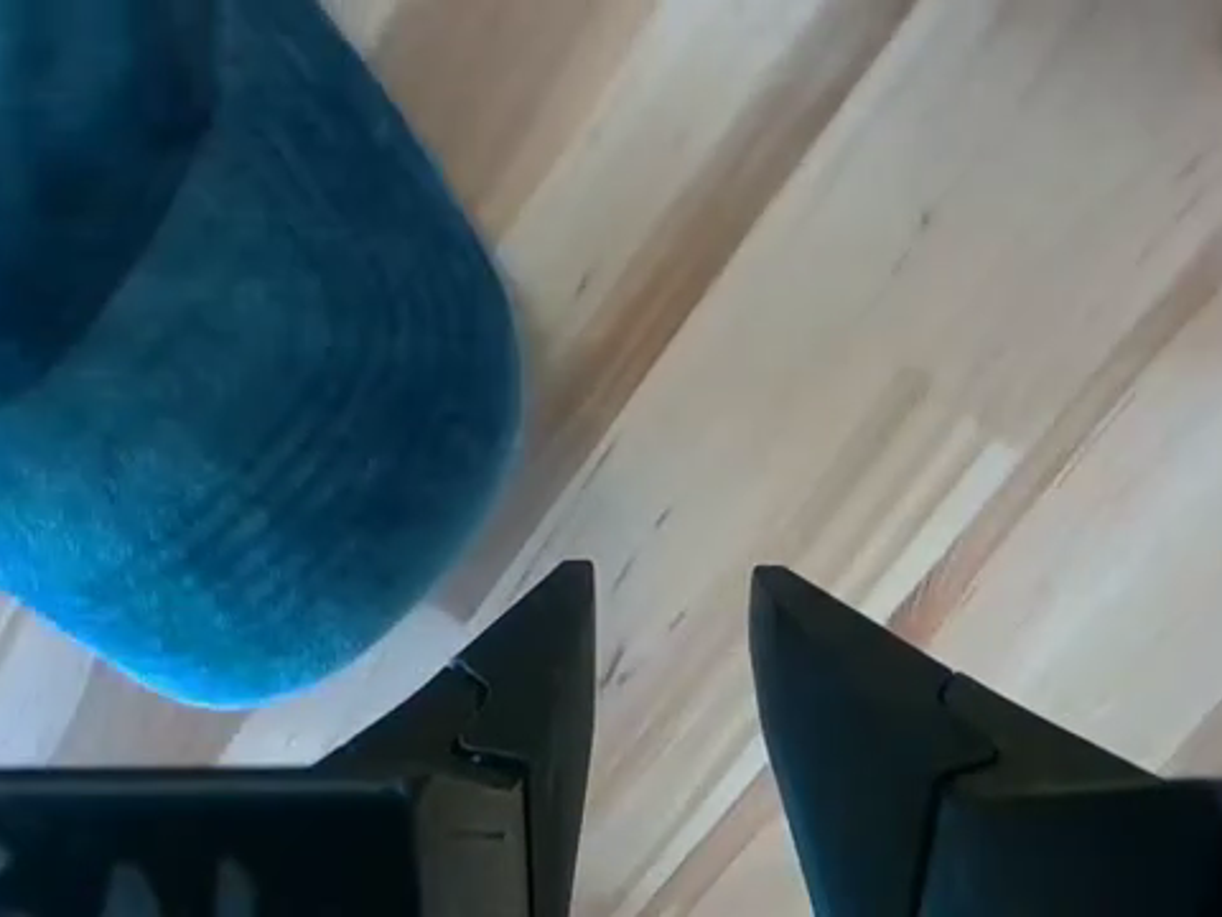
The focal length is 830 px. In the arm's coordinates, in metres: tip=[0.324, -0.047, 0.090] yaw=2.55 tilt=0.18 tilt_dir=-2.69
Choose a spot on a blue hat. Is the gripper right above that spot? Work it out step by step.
Blue hat: pixel (156, 373)
Where the gripper would land: (621, 475)
Offset right in the picture ≈ -0.084 m
Offset up in the picture ≈ 0.029 m
Picture right, in the arm's axes = (cos(yaw), sin(yaw)) = (cos(2.55), sin(2.55)) = (-0.830, 0.558)
Picture up, in the arm's axes = (-sin(yaw), cos(yaw)) = (-0.558, -0.830)
Move = offset right · picture right + offset up · picture up = -0.084 · (-0.830, 0.558) + 0.029 · (-0.558, -0.830) = (0.054, -0.071) m
Target = tip + move = (0.324, -0.047) + (0.054, -0.071) = (0.378, -0.118) m
Length of the move = √(0.054² + (-0.071)²) = 0.089 m
Lined up (within 0.02 m)? 0.089 ≥ 0.02, so no
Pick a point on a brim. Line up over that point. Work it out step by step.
Brim: pixel (217, 495)
Where the gripper would land: (621, 475)
Offset right in the picture ≈ -0.076 m
Offset up in the picture ≈ 0.008 m, after correcting for the viewing angle (in raw pixels, the point is below the landing spot)
Picture right, in the arm's axes = (cos(yaw), sin(yaw)) = (cos(2.55), sin(2.55)) = (-0.830, 0.558)
Picture up, in the arm's axes = (-sin(yaw), cos(yaw)) = (-0.558, -0.830)
Move = offset right · picture right + offset up · picture up = -0.076 · (-0.830, 0.558) + 0.008 · (-0.558, -0.830) = (0.059, -0.049) m
Target = tip + move = (0.324, -0.047) + (0.059, -0.049) = (0.383, -0.096) m
Length of the move = √(0.059² + (-0.049)²) = 0.077 m
Lined up before moving (within 0.02 m)? 0.077 ≥ 0.02, so no
